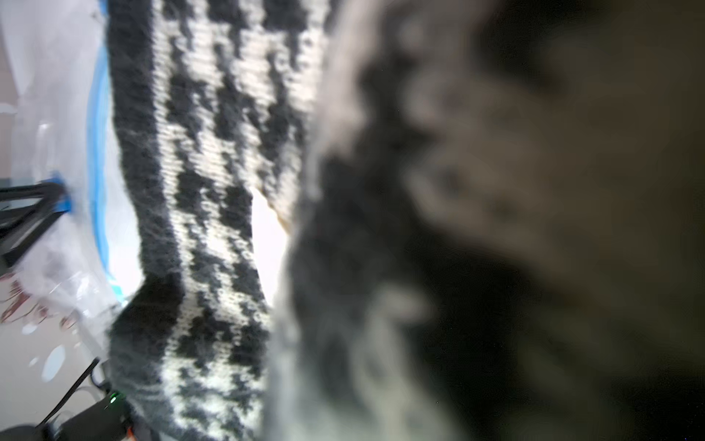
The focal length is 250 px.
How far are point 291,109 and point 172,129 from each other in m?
0.06

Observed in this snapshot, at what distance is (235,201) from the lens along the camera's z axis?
10.4 centimetres

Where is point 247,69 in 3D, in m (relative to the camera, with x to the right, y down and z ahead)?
(-0.036, -0.047, 0.084)

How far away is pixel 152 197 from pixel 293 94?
0.09m

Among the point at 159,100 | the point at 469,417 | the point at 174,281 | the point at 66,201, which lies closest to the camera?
the point at 469,417

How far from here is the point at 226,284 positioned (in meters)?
0.12

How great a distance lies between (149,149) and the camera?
4.50 inches

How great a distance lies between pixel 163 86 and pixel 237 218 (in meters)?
0.06

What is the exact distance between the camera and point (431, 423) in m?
0.06

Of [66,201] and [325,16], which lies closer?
[325,16]

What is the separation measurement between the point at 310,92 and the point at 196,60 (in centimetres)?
5.3

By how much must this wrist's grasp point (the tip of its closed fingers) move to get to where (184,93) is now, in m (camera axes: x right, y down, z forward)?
(-0.069, -0.098, 0.005)

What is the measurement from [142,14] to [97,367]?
53.0 centimetres

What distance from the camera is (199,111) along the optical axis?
9.9 cm

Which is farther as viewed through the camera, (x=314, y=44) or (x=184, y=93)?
(x=184, y=93)

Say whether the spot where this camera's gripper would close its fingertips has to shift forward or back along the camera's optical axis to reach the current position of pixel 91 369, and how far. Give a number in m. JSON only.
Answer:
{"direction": "forward", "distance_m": 0.297}

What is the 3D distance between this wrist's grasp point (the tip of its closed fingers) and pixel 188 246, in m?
0.09

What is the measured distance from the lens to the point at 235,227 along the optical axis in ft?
0.35

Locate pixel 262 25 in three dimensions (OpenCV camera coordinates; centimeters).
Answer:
(-2.8, -5.7, 7.8)

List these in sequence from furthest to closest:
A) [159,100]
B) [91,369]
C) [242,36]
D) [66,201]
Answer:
[91,369] → [66,201] → [159,100] → [242,36]

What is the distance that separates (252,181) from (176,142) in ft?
0.14

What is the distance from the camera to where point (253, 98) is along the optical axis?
0.284 feet

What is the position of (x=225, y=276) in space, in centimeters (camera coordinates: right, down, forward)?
(-6.2, 2.6, 12.0)

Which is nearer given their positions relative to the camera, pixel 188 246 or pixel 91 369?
pixel 188 246

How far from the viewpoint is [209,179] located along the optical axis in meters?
0.10

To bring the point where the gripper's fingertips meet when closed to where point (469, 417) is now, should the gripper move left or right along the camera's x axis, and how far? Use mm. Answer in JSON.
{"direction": "right", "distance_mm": 26}

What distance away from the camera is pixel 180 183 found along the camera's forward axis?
0.364 ft
